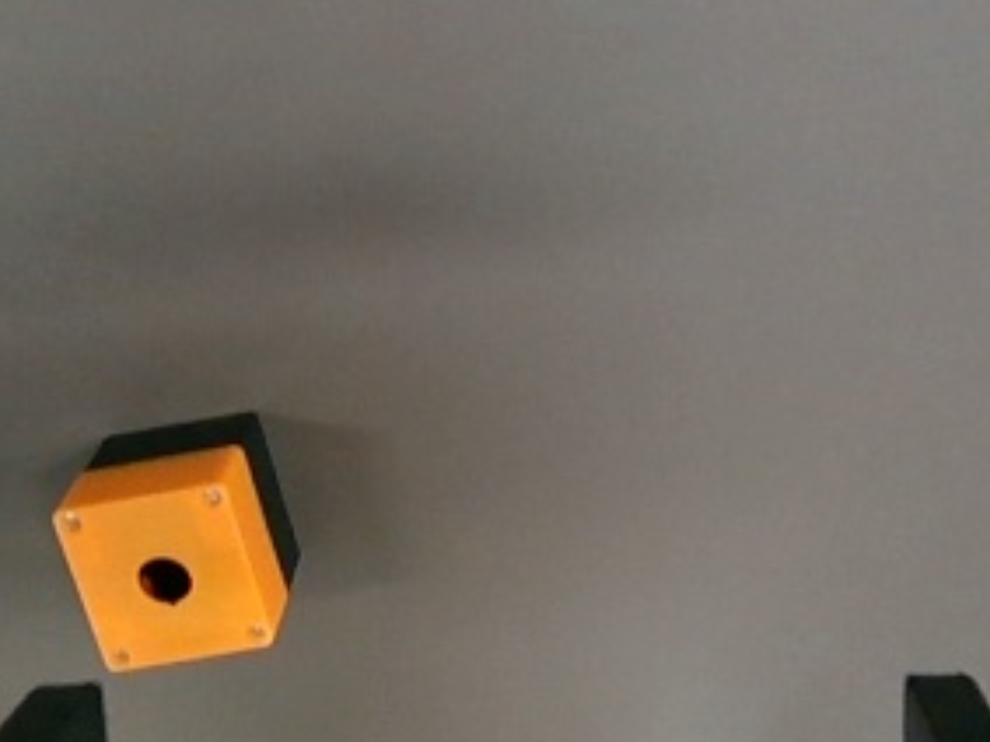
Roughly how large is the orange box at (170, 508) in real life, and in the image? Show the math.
Real size ≈ 9.6 cm
Endpoints: (156, 428), (196, 655)
Size in the image = √((196 − 156)² + (655 − 428)²) = 230 px
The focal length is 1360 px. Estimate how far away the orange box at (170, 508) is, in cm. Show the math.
Depth = focal length × real size ÷ size in the image = 1360 × 9.6 ÷ 230 = 56.8 cm
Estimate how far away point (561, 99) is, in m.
0.546
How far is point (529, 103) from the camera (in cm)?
54.6
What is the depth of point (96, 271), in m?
0.567
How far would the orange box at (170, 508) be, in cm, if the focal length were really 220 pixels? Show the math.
Depth = focal length × real size ÷ size in the image = 220 × 9.6 ÷ 230 = 9.2 cm
